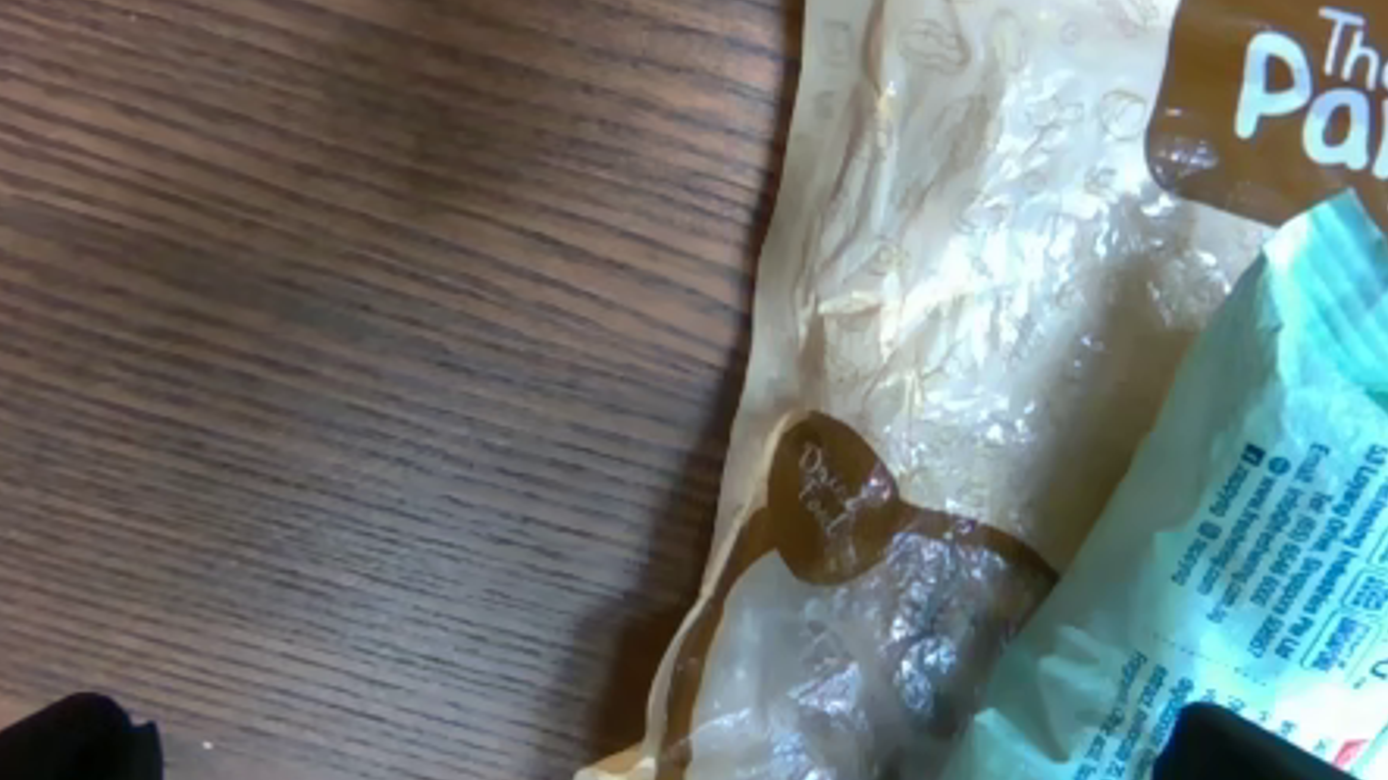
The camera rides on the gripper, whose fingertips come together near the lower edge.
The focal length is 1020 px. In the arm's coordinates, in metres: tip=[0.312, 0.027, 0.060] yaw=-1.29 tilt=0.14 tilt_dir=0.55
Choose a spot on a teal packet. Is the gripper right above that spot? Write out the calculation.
Teal packet: at (1370, 493)
Spot straight below the gripper: (639, 469)
Error right in the picture ≈ 0.068 m
Error up in the picture ≈ 0.025 m (measured parallel to the ground, though from here the point appears below the landing spot)
Picture right, in the arm's axes = (cos(yaw), sin(yaw)) = (cos(-1.29), sin(-1.29)) = (0.277, -0.961)
Picture up, in the arm's axes = (-sin(yaw), cos(yaw)) = (0.961, 0.277)
Move = error right × picture right + error up × picture up = 0.068 × (0.277, -0.961) + 0.025 × (0.961, 0.277) = (0.043, -0.058) m
New position = tip + move = (0.312, 0.027) + (0.043, -0.058) = (0.355, -0.031) m
Length of the move = √(0.043² + (-0.058)²) = 0.072 m
Lined up (within 0.02 m)? 0.072 ≥ 0.02, so no
